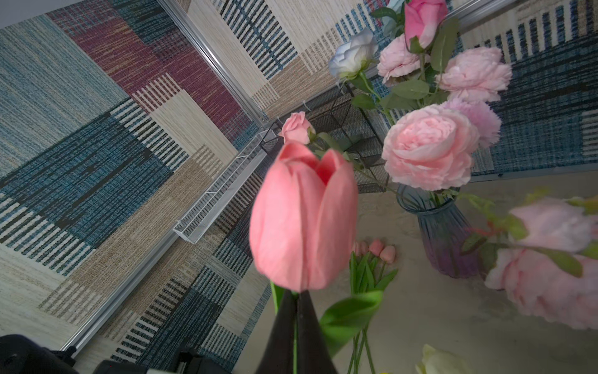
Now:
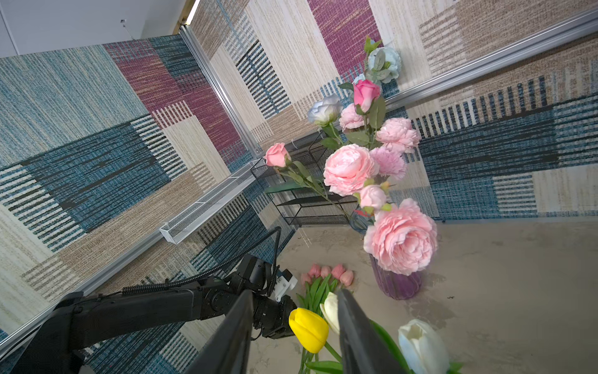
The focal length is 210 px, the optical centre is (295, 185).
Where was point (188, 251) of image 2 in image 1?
[209, 245]
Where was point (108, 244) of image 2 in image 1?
[122, 255]
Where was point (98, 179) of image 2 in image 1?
[90, 187]
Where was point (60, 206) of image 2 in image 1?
[56, 226]
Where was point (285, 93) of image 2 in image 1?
[288, 40]
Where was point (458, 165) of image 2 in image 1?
[531, 102]
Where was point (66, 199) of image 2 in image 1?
[61, 217]
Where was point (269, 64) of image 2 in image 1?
[263, 2]
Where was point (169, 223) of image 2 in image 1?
[182, 220]
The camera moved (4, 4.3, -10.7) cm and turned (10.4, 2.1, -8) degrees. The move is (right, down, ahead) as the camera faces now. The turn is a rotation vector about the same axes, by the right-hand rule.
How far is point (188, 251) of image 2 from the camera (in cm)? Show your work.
In image 1: (209, 245)
Lens distortion: small
Without the rotation = (209, 245) rotated by (-10.4, -2.1, 8) degrees = (183, 276)
Parallax in y = 276 - 251 = 25 px
Pixels from centre = 276 - 185 = 91 px
Depth = (focal length * move down - pixels from centre * move ahead) / parallax = (210 * 4.3 - 91 * (-10.7)) / 25 = (903 - (-973.7)) / 25 = 1876.7 / 25 = 75.1 cm
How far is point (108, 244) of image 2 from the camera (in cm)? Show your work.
In image 1: (122, 255)
Lens distortion: small
Without the rotation = (122, 255) rotated by (-10.4, -2.1, 8) degrees = (83, 275)
Parallax in y = 275 - 244 = 31 px
Pixels from centre = 275 - 185 = 90 px
Depth = (focal length * move down - pixels from centre * move ahead) / parallax = (210 * 4.3 - 90 * (-10.7)) / 31 = (903 - (-963)) / 31 = 1866 / 31 = 60.2 cm
